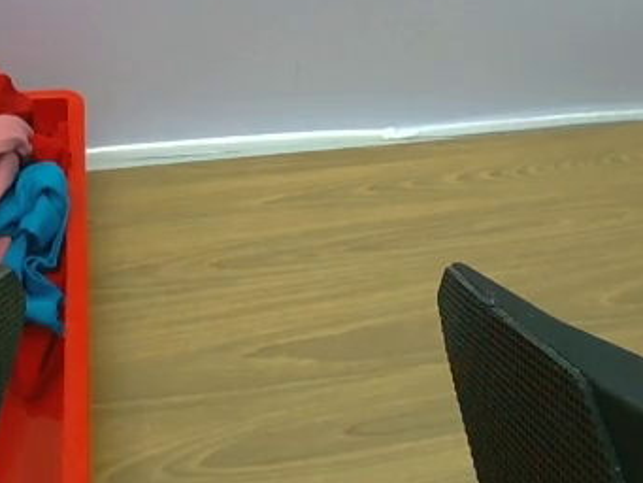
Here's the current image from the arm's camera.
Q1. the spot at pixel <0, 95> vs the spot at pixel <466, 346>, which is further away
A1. The spot at pixel <0, 95>.

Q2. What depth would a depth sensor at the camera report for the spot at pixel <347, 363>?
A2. 53.3 cm.

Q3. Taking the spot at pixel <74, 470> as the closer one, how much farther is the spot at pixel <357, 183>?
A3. 32.8 cm.

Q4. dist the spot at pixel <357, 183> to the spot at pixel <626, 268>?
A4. 23.9 cm.

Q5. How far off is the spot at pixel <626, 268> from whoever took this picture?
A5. 64.4 cm.

